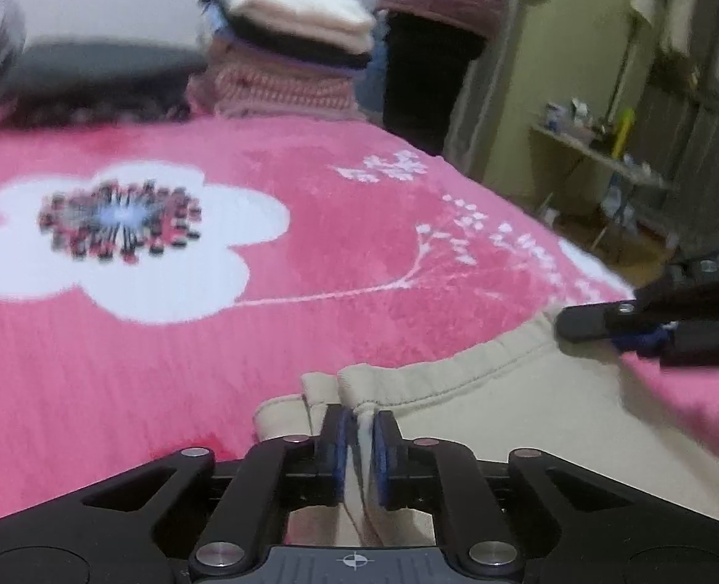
**Distance of pixel x=213, y=406 from the lens? Answer in a sentence.**
The depth is 0.190 m.

**Which object, pixel x=48, y=456 or pixel x=105, y=75, has more distance to the camera? Answer in a sentence.**
Pixel x=105, y=75, it's more distant.

**What's the distance from my viewpoint to pixel x=354, y=381? Tell me briefly.**
Approximately 0.172 m.

**How far does pixel x=28, y=477 lie from the point of view of this shot? Answer in a sentence.**
It's roughly 0.129 m from the lens.

